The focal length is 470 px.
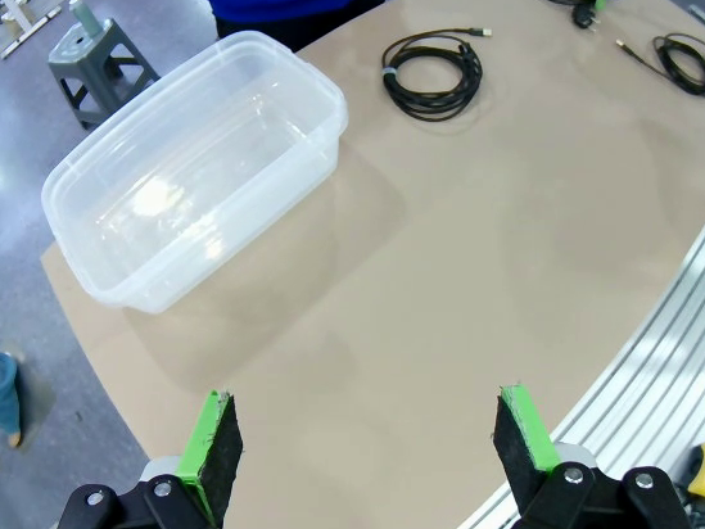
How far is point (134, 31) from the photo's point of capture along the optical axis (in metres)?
2.07

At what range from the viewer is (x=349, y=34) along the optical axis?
66.6 cm

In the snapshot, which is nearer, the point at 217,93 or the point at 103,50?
the point at 217,93

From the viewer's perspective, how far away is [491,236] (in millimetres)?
520

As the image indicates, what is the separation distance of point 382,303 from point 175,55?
198.2cm

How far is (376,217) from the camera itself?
21.19 inches

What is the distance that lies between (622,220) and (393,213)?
0.29m

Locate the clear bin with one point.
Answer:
(204, 170)

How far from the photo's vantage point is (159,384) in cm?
47.8

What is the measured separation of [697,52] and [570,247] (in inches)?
21.27

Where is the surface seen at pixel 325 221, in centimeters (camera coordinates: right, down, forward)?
(-3.1, -5.0, 54.0)

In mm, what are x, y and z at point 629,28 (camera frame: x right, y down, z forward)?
(494, -431, 658)

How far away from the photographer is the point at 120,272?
0.51 metres

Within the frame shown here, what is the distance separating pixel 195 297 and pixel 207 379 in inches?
3.81

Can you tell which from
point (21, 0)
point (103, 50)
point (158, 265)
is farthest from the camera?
point (21, 0)

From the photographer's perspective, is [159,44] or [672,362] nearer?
[672,362]

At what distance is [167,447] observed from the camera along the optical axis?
451 mm

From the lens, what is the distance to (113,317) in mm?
512
